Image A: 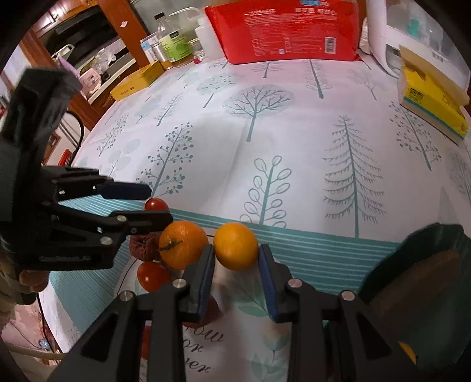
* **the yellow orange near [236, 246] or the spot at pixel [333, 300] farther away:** The yellow orange near [236, 246].
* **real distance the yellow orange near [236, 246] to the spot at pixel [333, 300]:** 2.6 inches.
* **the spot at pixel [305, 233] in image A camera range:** 5.1 inches.
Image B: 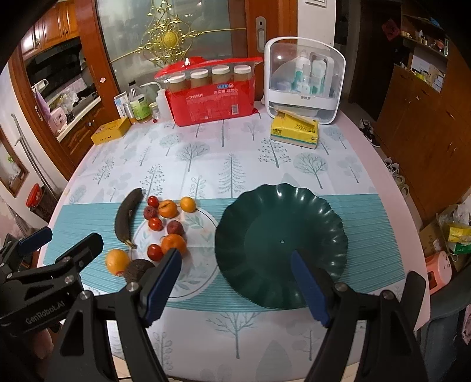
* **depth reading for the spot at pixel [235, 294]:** 10.6 inches.
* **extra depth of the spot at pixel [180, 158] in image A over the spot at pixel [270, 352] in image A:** 4.2 inches.
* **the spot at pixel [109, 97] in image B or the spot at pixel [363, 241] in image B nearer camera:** The spot at pixel [363, 241] in image B.
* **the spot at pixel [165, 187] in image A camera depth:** 7.5 inches.
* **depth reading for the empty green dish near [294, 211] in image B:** 13.6 inches.
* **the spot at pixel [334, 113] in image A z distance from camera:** 6.8 inches.
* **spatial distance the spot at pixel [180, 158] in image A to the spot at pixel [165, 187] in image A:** 1.6 inches.
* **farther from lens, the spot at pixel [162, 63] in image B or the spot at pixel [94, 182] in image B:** The spot at pixel [162, 63] in image B.
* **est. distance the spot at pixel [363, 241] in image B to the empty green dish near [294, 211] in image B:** 6.5 inches.
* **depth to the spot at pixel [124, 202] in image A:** 8.0 inches.
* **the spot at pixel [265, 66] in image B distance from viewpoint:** 17.0 inches.
